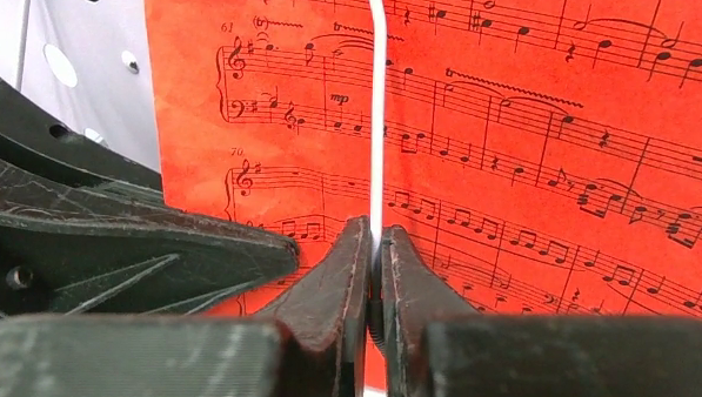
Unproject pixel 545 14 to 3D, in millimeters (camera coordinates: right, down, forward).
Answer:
(41, -39, 103)

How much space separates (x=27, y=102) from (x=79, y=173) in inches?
1.13

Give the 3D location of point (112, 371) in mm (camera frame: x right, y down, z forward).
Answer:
(-15, 11, 33)

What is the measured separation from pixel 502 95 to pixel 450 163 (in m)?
0.03

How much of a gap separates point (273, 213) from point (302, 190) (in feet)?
0.04

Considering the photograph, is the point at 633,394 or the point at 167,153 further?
the point at 167,153

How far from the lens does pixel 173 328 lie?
0.115 ft

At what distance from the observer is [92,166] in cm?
16.0

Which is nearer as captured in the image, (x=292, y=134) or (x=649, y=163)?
(x=649, y=163)

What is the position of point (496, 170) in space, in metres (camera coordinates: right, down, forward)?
(0.038, -0.007, 0.131)

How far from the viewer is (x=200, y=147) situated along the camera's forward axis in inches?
6.26

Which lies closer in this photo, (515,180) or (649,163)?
(649,163)

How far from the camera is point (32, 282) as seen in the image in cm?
15.9

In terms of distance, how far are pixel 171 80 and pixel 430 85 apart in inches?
3.06

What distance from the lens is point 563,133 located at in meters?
0.12

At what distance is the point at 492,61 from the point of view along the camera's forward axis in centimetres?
11.5

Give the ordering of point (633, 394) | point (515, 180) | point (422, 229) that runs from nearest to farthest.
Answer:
1. point (633, 394)
2. point (515, 180)
3. point (422, 229)

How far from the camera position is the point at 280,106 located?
0.15 m

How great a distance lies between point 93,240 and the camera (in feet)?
0.50

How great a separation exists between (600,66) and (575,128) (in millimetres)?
16

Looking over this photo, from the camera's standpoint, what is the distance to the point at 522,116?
4.67 inches

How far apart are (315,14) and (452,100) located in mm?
42

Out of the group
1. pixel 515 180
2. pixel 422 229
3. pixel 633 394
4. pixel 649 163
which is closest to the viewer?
pixel 633 394
